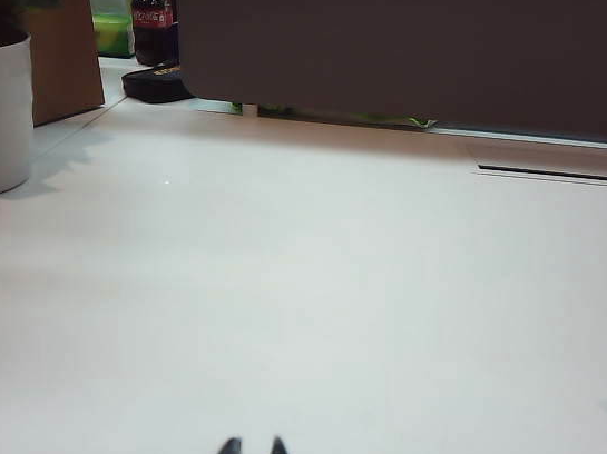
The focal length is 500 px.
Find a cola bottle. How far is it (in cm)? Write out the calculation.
Position in the image: (152, 10)
Edges: (134, 26), (168, 26)
Size in pixels = 168 - 134 = 34 px
Physical size: about 6.5 cm
Depth = focal length * physical size / size in pixels = 500 * 6.5 / 34 = 95.6 cm
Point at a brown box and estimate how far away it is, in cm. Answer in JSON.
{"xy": [65, 59], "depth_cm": 65.5}
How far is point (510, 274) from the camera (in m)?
0.433
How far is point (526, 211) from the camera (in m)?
0.540
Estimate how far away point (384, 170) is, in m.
0.613
